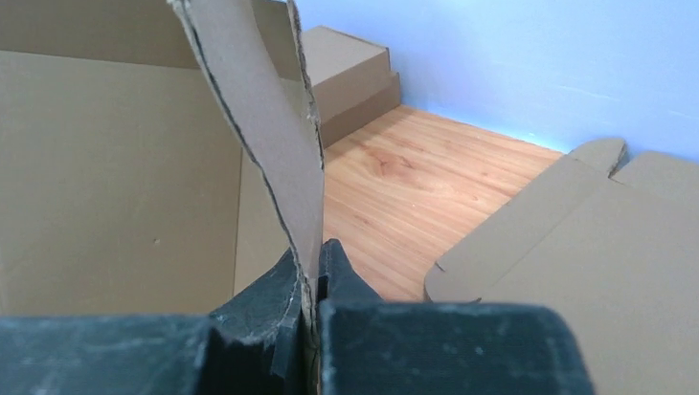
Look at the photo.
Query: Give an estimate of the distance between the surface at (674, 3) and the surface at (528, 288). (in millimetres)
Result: They're about 324mm apart.
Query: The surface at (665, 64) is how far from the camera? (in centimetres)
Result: 45.6cm, roughly.
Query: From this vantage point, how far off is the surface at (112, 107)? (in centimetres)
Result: About 29.5cm.
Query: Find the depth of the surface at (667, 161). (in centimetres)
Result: Close to 50.1cm.
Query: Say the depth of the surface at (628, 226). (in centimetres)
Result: Looks like 45.9cm.
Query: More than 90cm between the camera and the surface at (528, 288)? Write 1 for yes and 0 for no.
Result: 0
